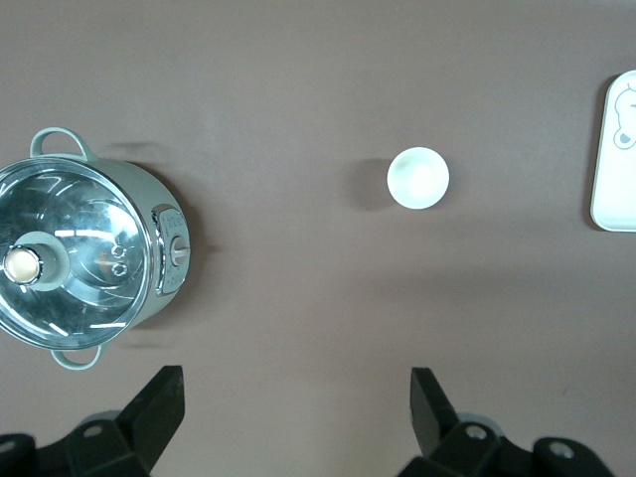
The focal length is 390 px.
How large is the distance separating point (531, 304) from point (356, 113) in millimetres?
391

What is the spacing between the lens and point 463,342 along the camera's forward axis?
0.598 meters

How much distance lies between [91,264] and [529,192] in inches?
24.32

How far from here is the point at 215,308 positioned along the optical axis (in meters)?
0.610

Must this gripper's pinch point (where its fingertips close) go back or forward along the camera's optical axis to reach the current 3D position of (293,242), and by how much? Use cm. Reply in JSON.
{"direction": "forward", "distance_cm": 42.5}

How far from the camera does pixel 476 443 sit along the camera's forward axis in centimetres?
9.9

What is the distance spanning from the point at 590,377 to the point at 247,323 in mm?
544

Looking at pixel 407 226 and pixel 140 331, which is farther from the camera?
pixel 140 331

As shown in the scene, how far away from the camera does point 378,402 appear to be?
620mm

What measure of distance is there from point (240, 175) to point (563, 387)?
601mm

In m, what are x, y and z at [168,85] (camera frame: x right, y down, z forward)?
(-0.225, -0.231, 0.565)

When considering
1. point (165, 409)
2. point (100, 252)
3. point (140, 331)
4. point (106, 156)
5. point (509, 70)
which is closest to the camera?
point (165, 409)

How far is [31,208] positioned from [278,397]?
0.447 metres

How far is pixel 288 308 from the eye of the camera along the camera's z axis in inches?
23.79

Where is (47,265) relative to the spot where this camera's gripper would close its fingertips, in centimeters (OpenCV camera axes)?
(-29.7, -3.6, 26.3)

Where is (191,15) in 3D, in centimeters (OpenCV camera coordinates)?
(-18.7, -32.7, 54.9)

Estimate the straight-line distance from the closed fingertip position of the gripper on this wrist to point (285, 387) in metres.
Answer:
0.492

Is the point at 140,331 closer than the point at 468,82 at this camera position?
No

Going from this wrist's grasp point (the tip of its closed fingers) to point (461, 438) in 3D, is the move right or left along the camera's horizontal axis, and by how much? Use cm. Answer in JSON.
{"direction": "right", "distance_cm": 4.8}

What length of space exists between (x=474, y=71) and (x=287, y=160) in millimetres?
295

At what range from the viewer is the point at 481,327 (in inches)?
23.37

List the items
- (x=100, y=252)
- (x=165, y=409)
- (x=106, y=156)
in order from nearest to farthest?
(x=165, y=409) < (x=100, y=252) < (x=106, y=156)

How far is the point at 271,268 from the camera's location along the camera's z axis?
0.596m

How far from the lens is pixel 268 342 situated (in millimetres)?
614

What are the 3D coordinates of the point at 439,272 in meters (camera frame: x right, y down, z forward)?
(0.180, 0.046, 0.585)

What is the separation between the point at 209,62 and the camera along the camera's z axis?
0.557 meters

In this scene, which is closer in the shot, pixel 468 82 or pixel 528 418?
pixel 468 82
